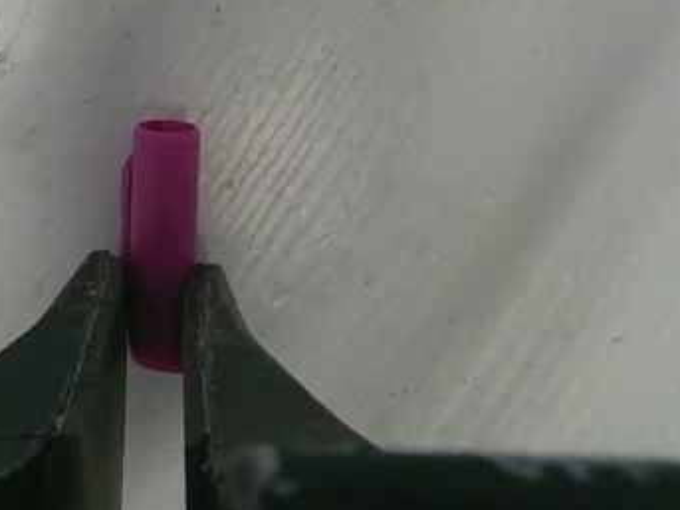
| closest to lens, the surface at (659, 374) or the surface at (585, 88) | the surface at (585, 88) |
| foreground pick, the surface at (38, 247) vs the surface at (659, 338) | the surface at (38, 247) |
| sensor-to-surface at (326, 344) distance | 163 millimeters |
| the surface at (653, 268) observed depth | 176 millimeters |
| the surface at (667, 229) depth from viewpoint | 174 millimeters |
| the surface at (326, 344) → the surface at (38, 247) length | 56 millimeters |
